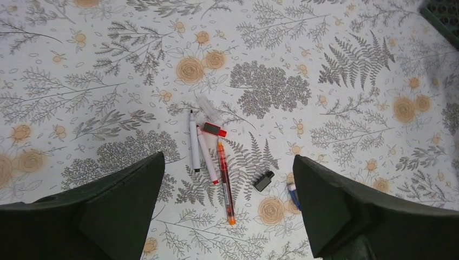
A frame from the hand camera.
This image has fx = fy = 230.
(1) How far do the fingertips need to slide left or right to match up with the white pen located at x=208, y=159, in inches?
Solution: Left: 1.1in
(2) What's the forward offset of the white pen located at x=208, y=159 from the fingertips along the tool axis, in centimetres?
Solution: 9.8cm
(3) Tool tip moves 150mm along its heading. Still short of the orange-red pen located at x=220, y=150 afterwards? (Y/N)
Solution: N
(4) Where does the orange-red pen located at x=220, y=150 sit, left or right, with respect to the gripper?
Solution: Left
